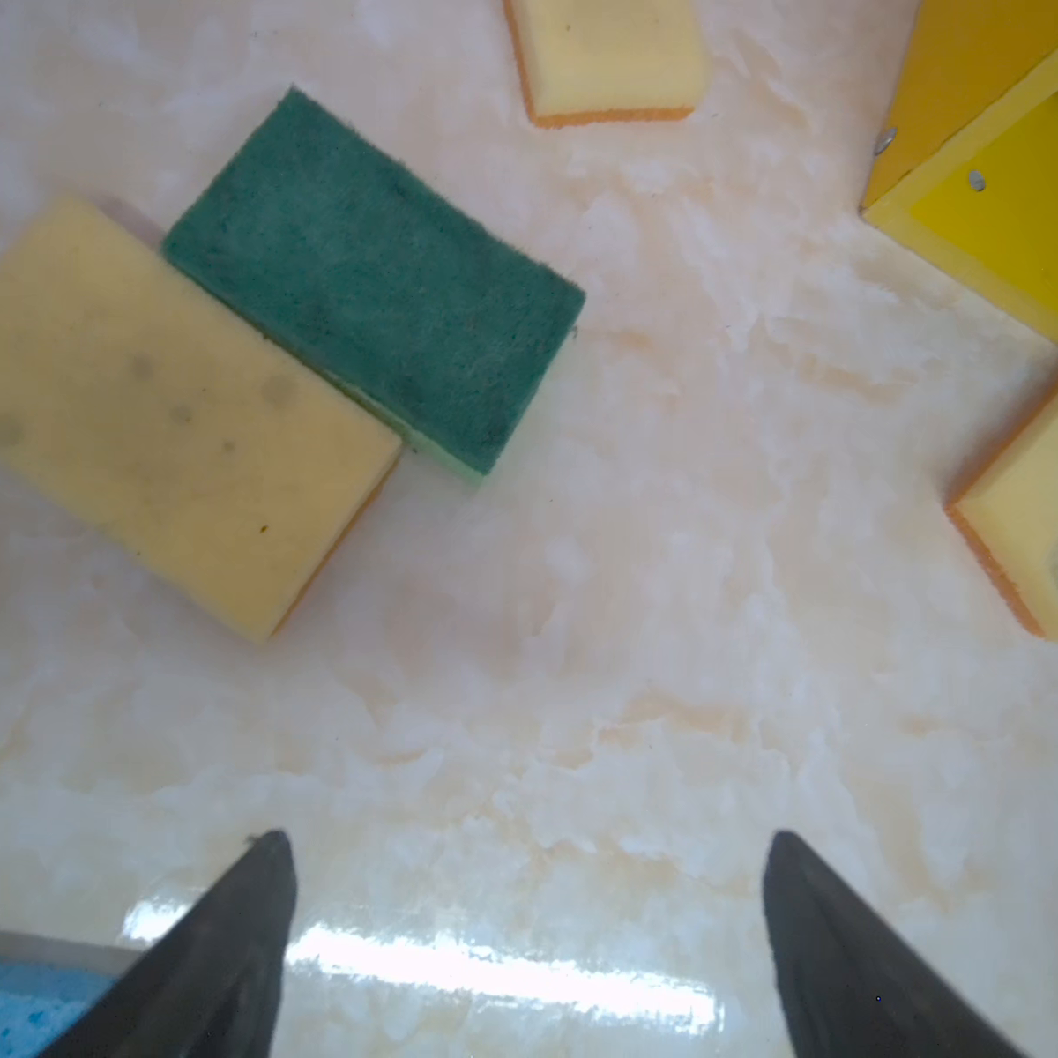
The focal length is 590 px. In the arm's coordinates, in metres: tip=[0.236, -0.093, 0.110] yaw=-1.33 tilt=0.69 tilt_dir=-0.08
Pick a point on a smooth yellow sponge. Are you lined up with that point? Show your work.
Smooth yellow sponge: pixel (138, 413)
Spot straight below the gripper: (438, 757)
Offset right in the picture ≈ -0.088 m
Offset up in the picture ≈ 0.093 m
Picture right, in the arm's axes = (cos(yaw), sin(yaw)) = (cos(-1.33), sin(-1.33)) = (0.238, -0.971)
Picture up, in the arm's axes = (-sin(yaw), cos(yaw)) = (0.971, 0.238)
Move = offset right × picture right + offset up × picture up = -0.088 × (0.238, -0.971) + 0.093 × (0.971, 0.238) = (0.069, 0.108) m
New position = tip + move = (0.236, -0.093) + (0.069, 0.108) = (0.305, 0.015) m
Length of the move = √(0.069² + 0.108²) = 0.128 m
Lined up (within 0.02 m)? 0.128 ≥ 0.02, so no
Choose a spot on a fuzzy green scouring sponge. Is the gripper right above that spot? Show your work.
Fuzzy green scouring sponge: pixel (376, 274)
Spot straight below the gripper: (438, 757)
Offset right in the picture ≈ -0.026 m
Offset up in the picture ≈ 0.140 m
Picture right, in the arm's axes = (cos(yaw), sin(yaw)) = (cos(-1.33), sin(-1.33)) = (0.238, -0.971)
Picture up, in the arm's axes = (-sin(yaw), cos(yaw)) = (0.971, 0.238)
Move = offset right × picture right + offset up × picture up = -0.026 × (0.238, -0.971) + 0.140 × (0.971, 0.238) = (0.130, 0.059) m
New position = tip + move = (0.236, -0.093) + (0.130, 0.059) = (0.366, -0.034) m
Length of the move = √(0.130² + 0.059²) = 0.143 m
Lined up (within 0.02 m)? 0.143 ≥ 0.02, so no
